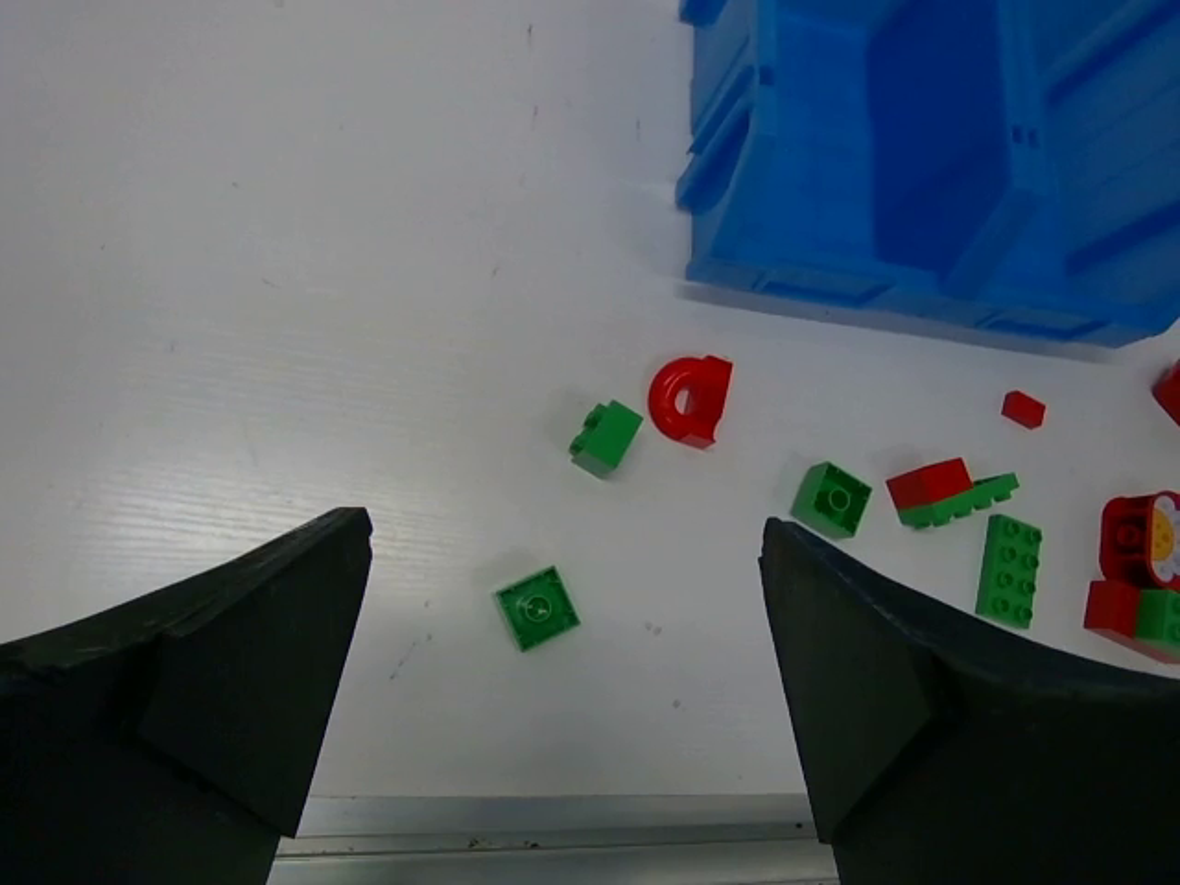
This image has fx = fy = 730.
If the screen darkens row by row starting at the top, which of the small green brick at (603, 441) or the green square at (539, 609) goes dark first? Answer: The small green brick
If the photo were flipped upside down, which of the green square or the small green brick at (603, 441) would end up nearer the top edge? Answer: The green square
